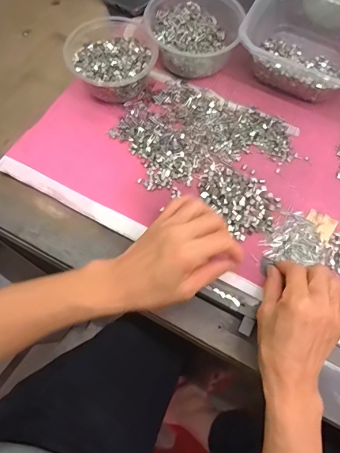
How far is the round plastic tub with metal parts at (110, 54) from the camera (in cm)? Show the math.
Endpoints: (62, 56), (158, 56)
True size ≈ 13.0 cm
Apparent size = 158 − 62 = 96 px
Focal length ≈ 360 px
Distance from the camera = focal length × true size / apparent size = 360 × 13.0 / 96 = 48.8 cm
